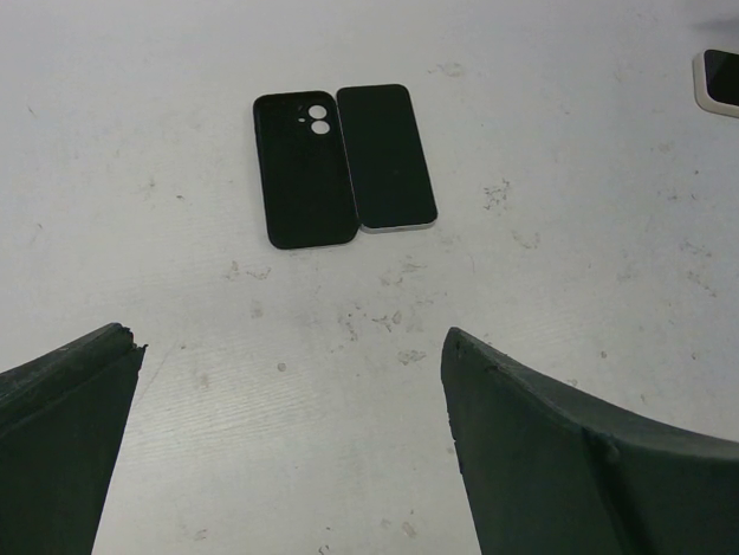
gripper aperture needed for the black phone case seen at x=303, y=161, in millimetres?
75 millimetres
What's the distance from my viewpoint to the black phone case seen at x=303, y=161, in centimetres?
45.0 centimetres
